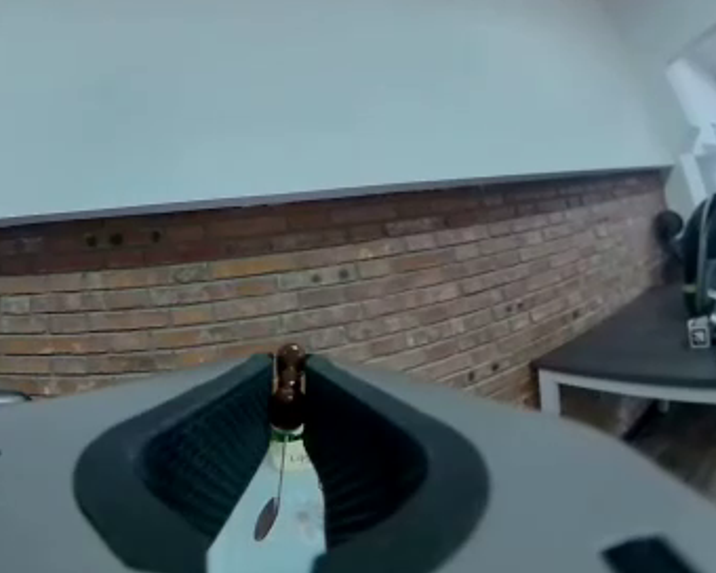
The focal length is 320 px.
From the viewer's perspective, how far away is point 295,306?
2.944 feet

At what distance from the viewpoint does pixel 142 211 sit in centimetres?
66.1

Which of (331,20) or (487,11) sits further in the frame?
(487,11)

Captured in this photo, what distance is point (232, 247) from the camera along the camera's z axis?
2.742ft

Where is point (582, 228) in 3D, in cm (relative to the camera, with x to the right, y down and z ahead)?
(104.9, -21.5, 137.5)

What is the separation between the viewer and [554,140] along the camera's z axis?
45.15 inches

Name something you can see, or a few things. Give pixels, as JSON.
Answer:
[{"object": "spoon", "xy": [266, 510]}]

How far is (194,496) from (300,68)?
99.6 centimetres

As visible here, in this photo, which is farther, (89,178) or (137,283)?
(137,283)

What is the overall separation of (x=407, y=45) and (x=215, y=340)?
3.772 ft

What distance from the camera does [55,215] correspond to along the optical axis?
0.556 meters

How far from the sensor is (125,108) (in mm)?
597

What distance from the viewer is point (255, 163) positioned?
0.730 m

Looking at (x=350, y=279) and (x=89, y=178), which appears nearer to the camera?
(x=89, y=178)

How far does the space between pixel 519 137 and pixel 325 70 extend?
2.467 ft

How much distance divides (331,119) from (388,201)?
0.328 m

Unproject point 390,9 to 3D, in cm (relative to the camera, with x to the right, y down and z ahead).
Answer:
(17.5, -100.4, 91.2)

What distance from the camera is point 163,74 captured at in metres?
0.631
